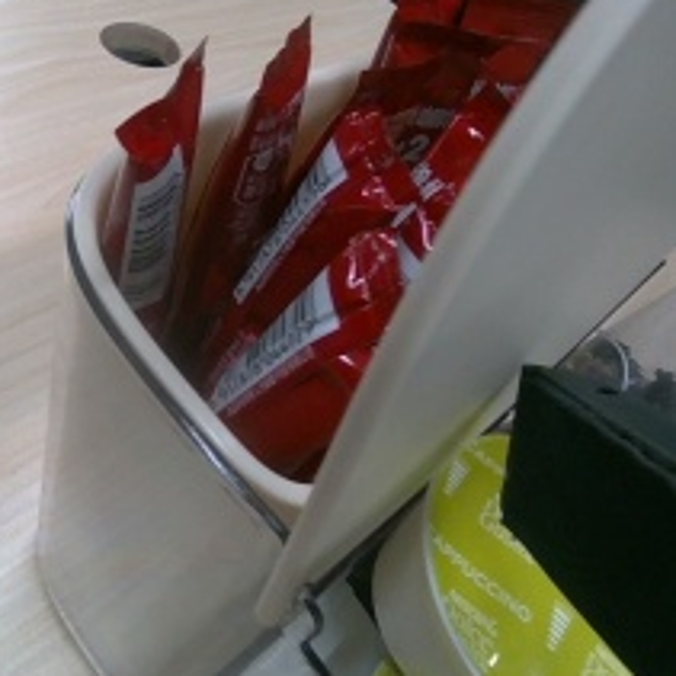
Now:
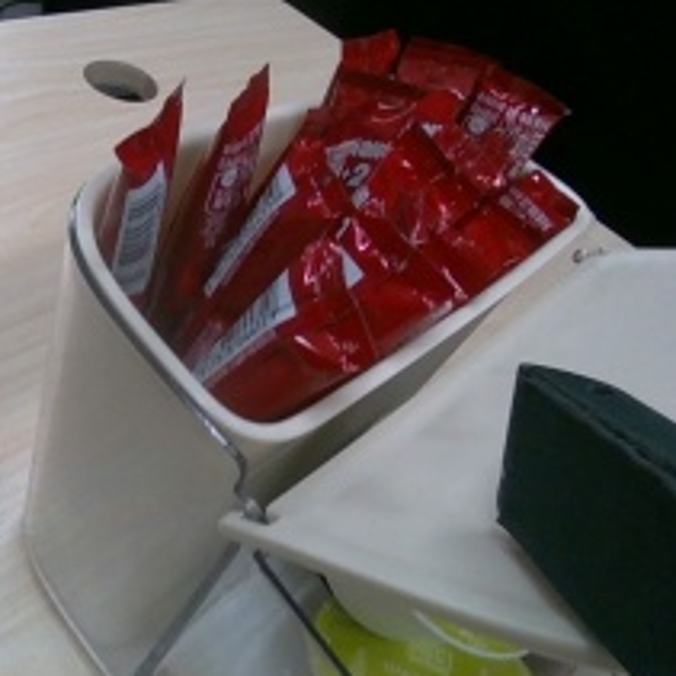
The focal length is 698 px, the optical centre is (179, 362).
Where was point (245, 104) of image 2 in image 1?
[282, 67]
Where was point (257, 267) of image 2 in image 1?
[297, 268]
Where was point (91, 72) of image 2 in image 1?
[108, 36]
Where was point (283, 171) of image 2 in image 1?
[330, 150]
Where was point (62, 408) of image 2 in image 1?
[69, 436]
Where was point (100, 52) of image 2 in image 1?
[119, 14]
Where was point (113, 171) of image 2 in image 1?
[117, 160]
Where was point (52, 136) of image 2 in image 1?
[67, 107]
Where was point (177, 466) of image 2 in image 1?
[203, 526]
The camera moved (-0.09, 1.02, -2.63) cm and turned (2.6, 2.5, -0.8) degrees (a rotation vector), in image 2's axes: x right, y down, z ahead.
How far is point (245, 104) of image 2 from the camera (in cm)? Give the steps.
In image 1: (282, 67)
Lens distortion: small
Without the rotation = (282, 67) rotated by (-2.6, -2.5, 0.8) degrees = (253, 106)
Shift in x = 253 − 245 = 8 px, too small to triangulate
Depth by eye ≈ 14.5 cm
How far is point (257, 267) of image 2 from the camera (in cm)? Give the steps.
In image 1: (297, 268)
Lens distortion: small
Without the rotation = (297, 268) rotated by (-2.6, -2.5, 0.8) degrees = (266, 302)
Shift in y = 302 − 267 = 35 px
Pixels from centre = 302 − 362 = -60 px
Depth = (focal length × move down − pixels from centre × move ahead) / shift = (698 × 1.02 − (-60) × (-2.63)) / 35 = (711.96 − 157.8) / 35 = 554.16 / 35 = 15.8 cm
